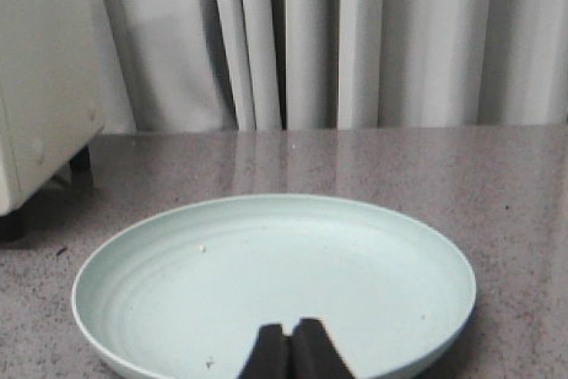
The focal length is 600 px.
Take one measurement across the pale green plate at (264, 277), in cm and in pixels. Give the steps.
Physical size ≈ 19.2 cm
Opposite edges: (74, 316), (475, 280)
Apparent size = √((475 − 74)² + (316 − 280)²) = 403 px
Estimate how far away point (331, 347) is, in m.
0.100
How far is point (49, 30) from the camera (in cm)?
43.6
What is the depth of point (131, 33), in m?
0.671
